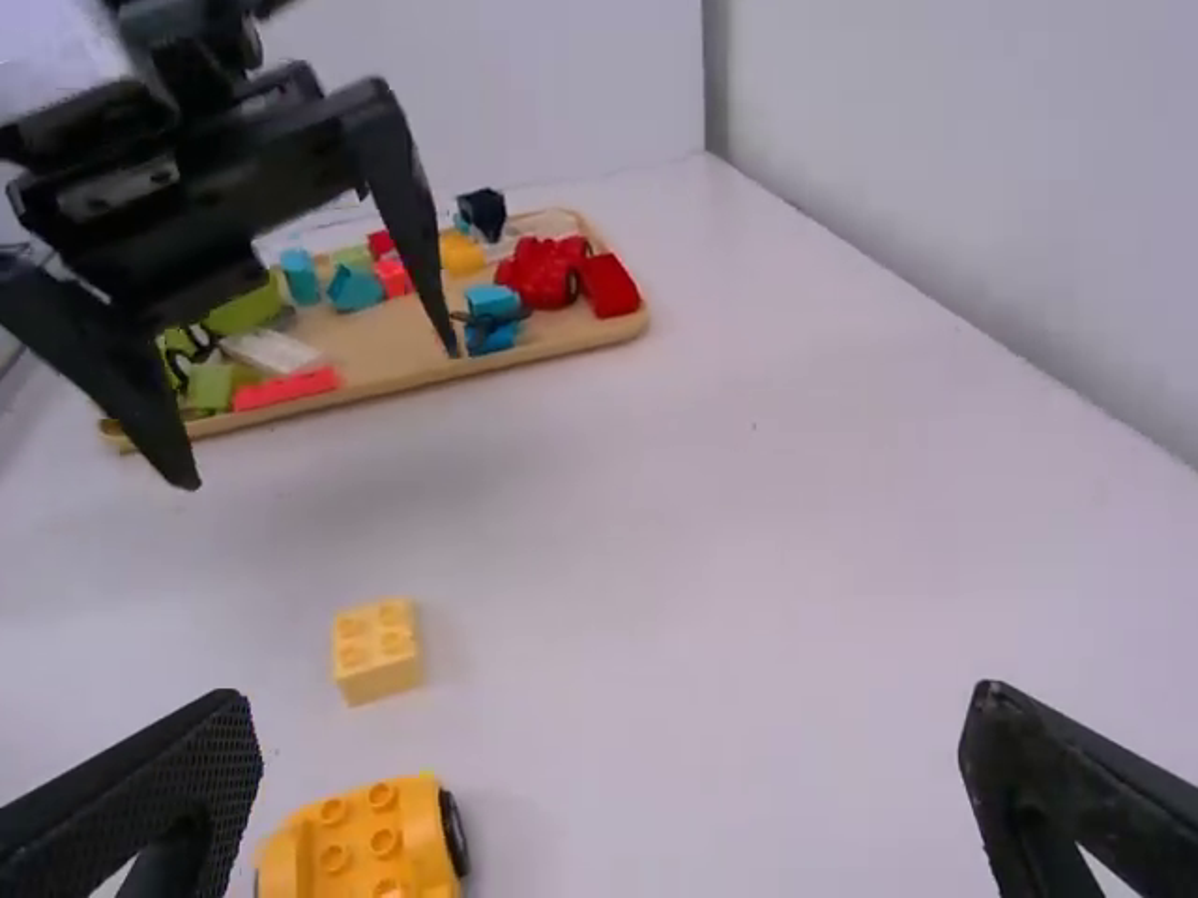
Operator: For grasp planning: is the width of the block at (377,650) less than 0.051 m? (yes/no)
Robot: Yes.
Operator: Down or up in the picture: which way must the block at (377,650) go to end up at the car?
Robot: Down.
